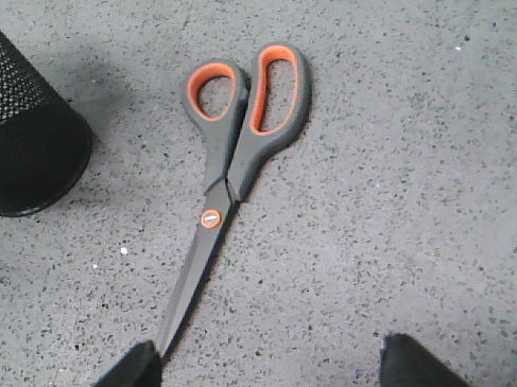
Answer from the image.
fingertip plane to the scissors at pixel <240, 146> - 19 centimetres
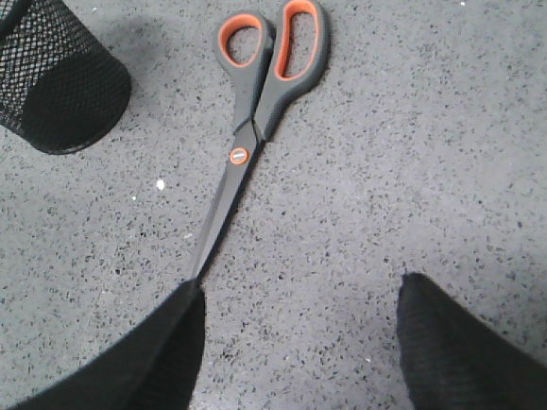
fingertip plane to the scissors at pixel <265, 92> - 19 centimetres
